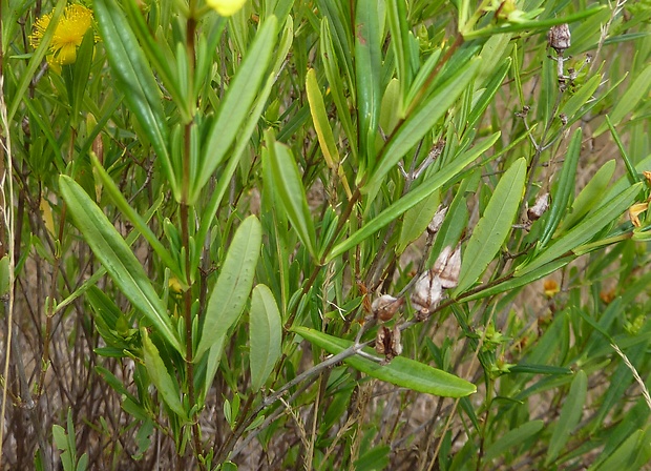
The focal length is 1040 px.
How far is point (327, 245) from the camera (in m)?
0.283
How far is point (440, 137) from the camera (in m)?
0.328
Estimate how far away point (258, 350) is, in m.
0.303
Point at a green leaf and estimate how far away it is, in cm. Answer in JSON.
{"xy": [231, 168], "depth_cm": 25.5}
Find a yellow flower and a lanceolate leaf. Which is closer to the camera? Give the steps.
Yellow flower: pixel (63, 34), depth ≈ 34.2 cm
Lanceolate leaf: pixel (236, 104), depth ≈ 24.4 cm
Compare the depths: 24.4 < 34.2
Closer: lanceolate leaf
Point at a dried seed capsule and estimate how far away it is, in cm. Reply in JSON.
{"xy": [426, 292], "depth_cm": 27.5}
